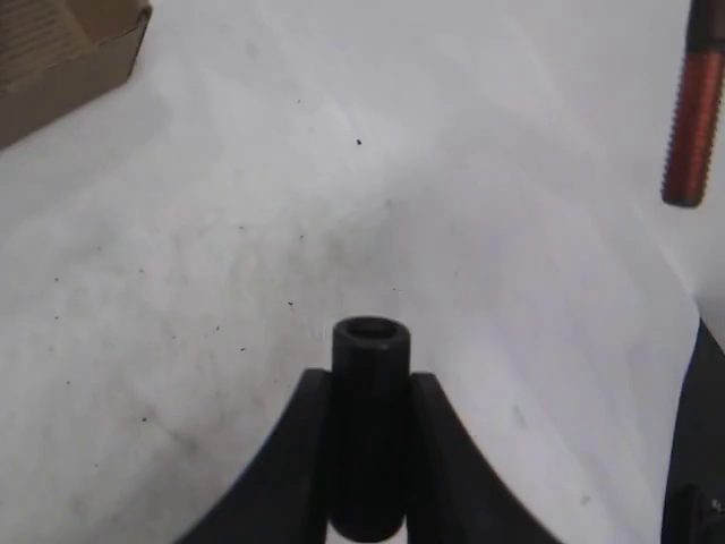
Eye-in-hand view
What's the length of the vector from the black sleeve near x=368, y=419 to the point at x=570, y=508? No need to be exact.
Answer: 25 centimeters
The black sleeve near x=368, y=419 further away than the point at x=579, y=438?
Answer: No
How far away from the viewer does the point at x=256, y=244 sit? No need to be exact.
Answer: 27 centimeters
Estimate how far from the lens the point at x=378, y=424 is. No need to be exact.
Answer: 10 centimeters
